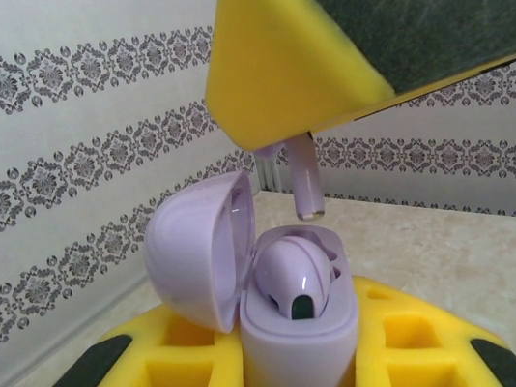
If you tore the picture into two strips with a vertical tear separating the lid from the purple earbud seen at (x=294, y=273), which strip would the purple earbud seen at (x=294, y=273) be on, the right or left strip?

right

A person faces the camera. To push the lid toward the purple earbud seen at (x=294, y=273), which way should they slide it, their left or right?

left

